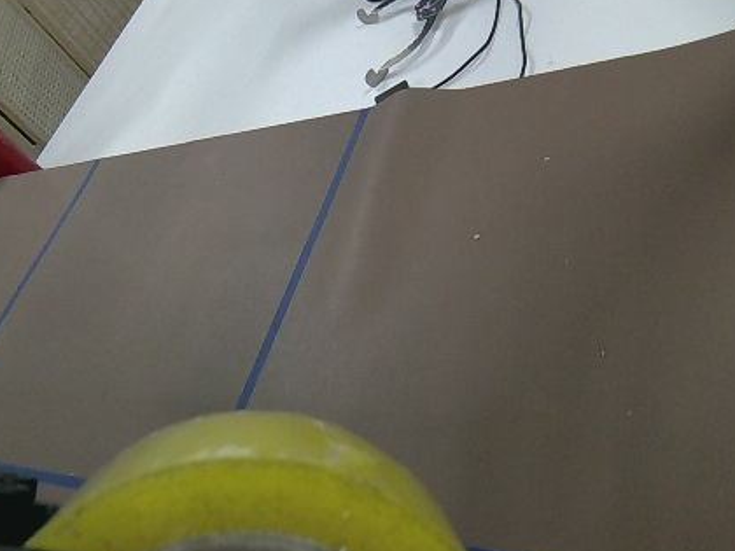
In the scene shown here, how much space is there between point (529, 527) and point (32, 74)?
69.97 inches

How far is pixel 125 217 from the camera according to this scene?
87.9 cm

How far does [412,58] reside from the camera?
978 millimetres

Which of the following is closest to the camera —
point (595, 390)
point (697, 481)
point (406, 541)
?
point (406, 541)

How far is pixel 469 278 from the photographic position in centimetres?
57.4

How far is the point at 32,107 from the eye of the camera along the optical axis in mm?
1847

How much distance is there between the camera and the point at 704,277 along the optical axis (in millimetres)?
484

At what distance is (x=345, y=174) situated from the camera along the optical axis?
0.724 metres

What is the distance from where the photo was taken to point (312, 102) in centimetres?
103.0

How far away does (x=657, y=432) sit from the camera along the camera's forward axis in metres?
0.440

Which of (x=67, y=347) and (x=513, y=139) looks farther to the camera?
(x=67, y=347)

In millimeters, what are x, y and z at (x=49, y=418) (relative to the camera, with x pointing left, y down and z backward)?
(290, 131, -724)

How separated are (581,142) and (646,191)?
0.075 meters

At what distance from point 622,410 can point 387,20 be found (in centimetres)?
73.5

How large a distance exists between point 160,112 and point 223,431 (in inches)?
44.40

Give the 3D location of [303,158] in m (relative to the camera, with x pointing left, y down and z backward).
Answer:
(0.061, -0.111, -0.773)

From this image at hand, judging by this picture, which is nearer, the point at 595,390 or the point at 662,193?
the point at 595,390

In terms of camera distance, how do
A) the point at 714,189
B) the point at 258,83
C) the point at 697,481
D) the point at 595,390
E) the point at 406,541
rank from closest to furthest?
the point at 406,541 < the point at 697,481 < the point at 595,390 < the point at 714,189 < the point at 258,83

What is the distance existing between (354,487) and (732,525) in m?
0.297

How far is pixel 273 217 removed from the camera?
0.738 m

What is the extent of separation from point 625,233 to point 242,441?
1.348 feet

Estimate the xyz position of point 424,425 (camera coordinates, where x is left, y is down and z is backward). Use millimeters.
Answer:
(-36, 97, -517)

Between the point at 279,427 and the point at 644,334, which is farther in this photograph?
the point at 644,334
